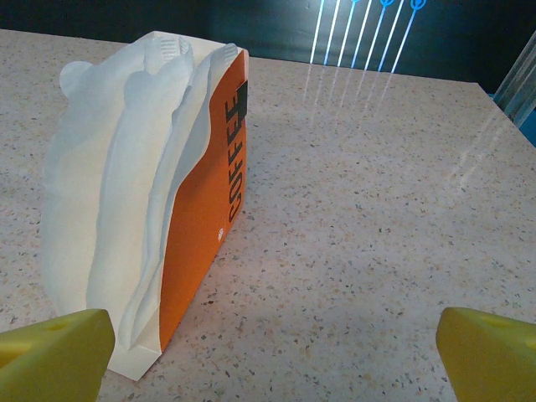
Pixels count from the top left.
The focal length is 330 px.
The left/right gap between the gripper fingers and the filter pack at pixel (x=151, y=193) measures five centimetres to the left.
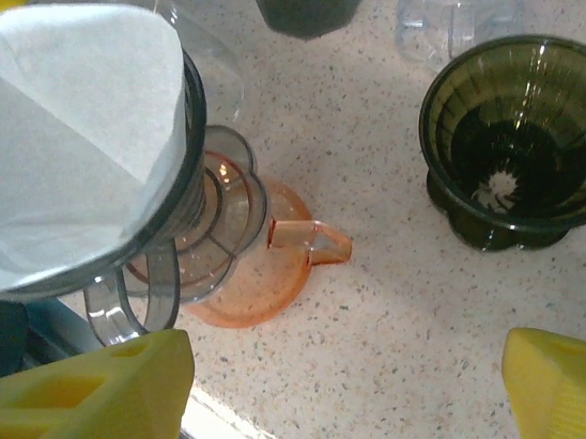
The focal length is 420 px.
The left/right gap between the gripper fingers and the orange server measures five centimetres to the left.
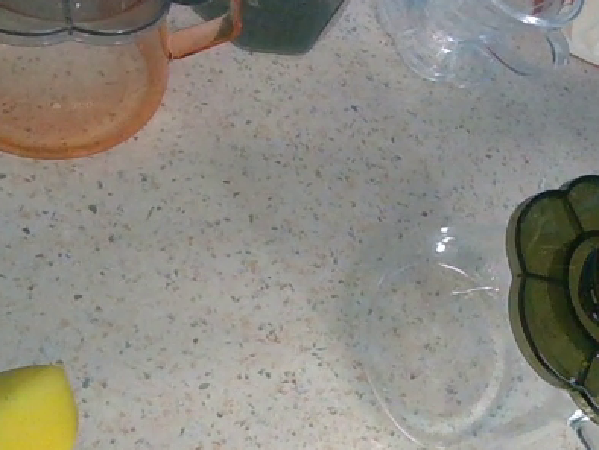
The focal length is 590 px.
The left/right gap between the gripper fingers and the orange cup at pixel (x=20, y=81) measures sixteen centimetres to the left.
